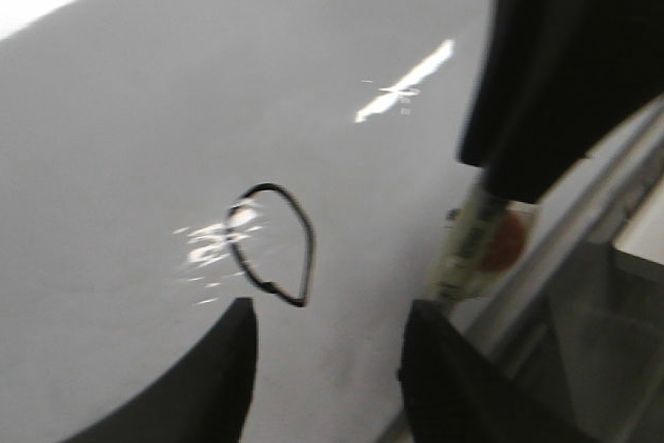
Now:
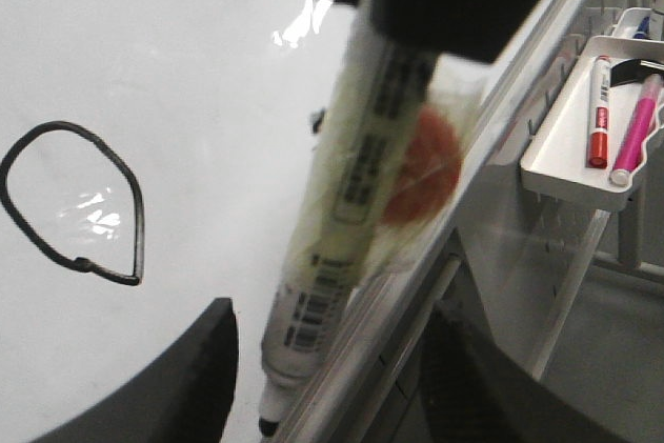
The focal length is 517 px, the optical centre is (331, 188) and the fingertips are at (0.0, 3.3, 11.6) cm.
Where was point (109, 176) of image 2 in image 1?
[294, 224]
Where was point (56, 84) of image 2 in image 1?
[268, 157]
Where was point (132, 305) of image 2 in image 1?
[297, 321]
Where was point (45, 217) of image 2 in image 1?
[250, 250]
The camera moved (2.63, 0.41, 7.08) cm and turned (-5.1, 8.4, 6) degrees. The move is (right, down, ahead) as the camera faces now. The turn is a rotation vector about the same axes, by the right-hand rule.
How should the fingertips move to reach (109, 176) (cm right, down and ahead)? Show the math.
Match in image 1: (294, 224)
Lens distortion: small
With the camera's turn undone = (294, 224) rotated by (5.1, -8.4, -6) degrees = (218, 186)
Shift in x = 218 - 109 = 109 px
Pixels from centre = 218 - 331 = -113 px
Depth = (focal length * move right - pixels from centre * move ahead) / shift = (517 * 2.63 - (-113) * 7.08) / 109 = (1359.71 - (-800.04)) / 109 = 2159.75 / 109 = 19.8 cm
Right of the camera = (x - centre x) * depth / focal length = (109 - 331) * 19.8 / 517 = -8.5 cm
Down from the camera = (y - centre y) * depth / focal length = (176 - 188) * 19.8 / 517 = -0.5 cm
Offset = (right, down, depth) - fingertips = (-8.5, -0.5, 19.8) - (0.0, 3.3, 11.6) = (-8.5, -3.8, 8.2) cm
Between the fingers? no
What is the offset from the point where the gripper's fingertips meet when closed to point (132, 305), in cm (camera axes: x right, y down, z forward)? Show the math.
Match in image 1: (297, 321)
Lens distortion: small
With the camera's turn undone = (297, 321) rotated by (5.1, -8.4, -6) degrees = (233, 282)
Shift in x = 233 - 132 = 101 px
Pixels from centre = 233 - 331 = -98 px
Depth = (focal length * move right - pixels from centre * move ahead) / shift = (517 * 2.63 - (-98) * 7.08) / 101 = (1359.71 - (-693.84)) / 101 = 2053.55 / 101 = 20.3 cm
Right of the camera = (x - centre x) * depth / focal length = (132 - 331) * 20.3 / 517 = -7.8 cm
Down from the camera = (y - centre y) * depth / focal length = (305 - 188) * 20.3 / 517 = 4.6 cm
Offset = (right, down, depth) - fingertips = (-7.8, 4.6, 20.3) - (0.0, 3.3, 11.6) = (-7.8, 1.3, 8.7) cm
Between the fingers? no
